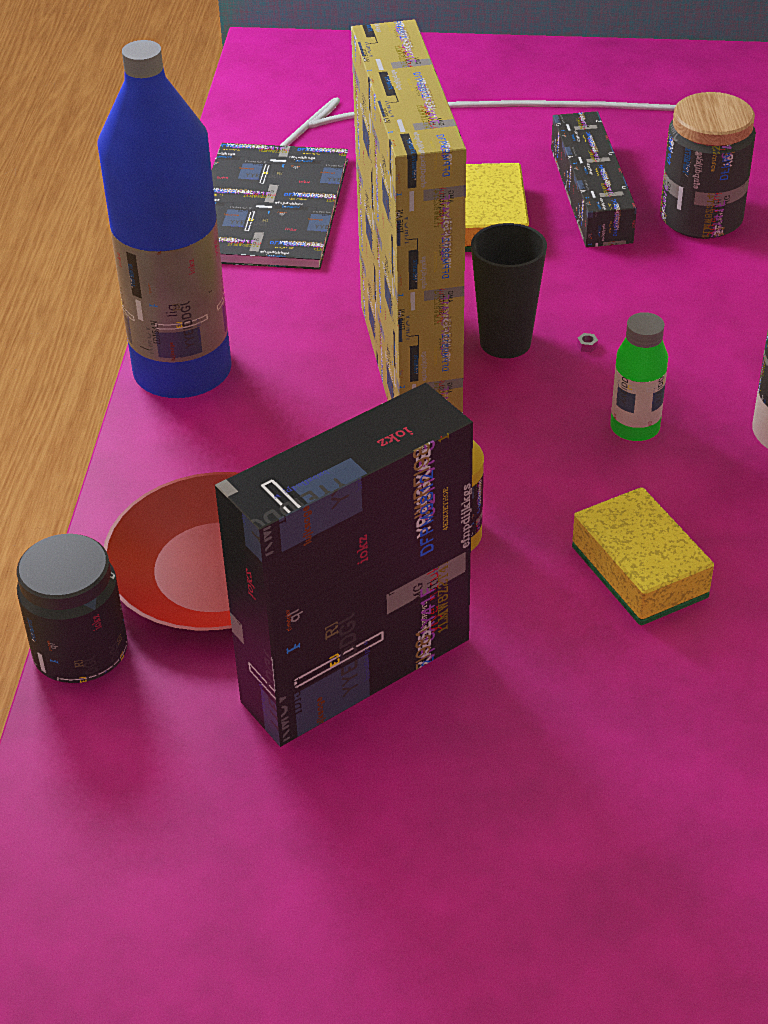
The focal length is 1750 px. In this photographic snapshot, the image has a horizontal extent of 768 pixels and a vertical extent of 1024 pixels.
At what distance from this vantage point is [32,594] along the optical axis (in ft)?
4.035

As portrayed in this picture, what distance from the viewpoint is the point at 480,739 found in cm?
124.5

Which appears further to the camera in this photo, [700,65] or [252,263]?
[700,65]

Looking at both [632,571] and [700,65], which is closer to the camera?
[632,571]

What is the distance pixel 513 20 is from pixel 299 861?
3.717 feet

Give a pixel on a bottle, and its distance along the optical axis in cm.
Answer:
(164, 232), 140.6 cm

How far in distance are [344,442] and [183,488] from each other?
0.294m

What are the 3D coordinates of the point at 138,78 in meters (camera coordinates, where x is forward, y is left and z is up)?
(1.343, 0.188, 0.332)

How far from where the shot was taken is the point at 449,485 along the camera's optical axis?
1.188 metres

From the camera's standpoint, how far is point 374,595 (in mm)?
1208

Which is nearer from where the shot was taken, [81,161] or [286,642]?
[286,642]

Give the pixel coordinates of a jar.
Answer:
(707, 165)

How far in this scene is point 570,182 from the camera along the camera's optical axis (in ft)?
5.633

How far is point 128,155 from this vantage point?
136.5cm

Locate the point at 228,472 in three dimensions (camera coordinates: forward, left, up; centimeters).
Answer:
(141.8, 12.6, 3.2)

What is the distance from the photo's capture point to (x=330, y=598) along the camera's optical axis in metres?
1.179

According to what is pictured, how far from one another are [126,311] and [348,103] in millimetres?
506

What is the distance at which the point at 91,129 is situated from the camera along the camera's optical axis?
350.2cm

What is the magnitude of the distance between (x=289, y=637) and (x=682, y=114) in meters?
0.721
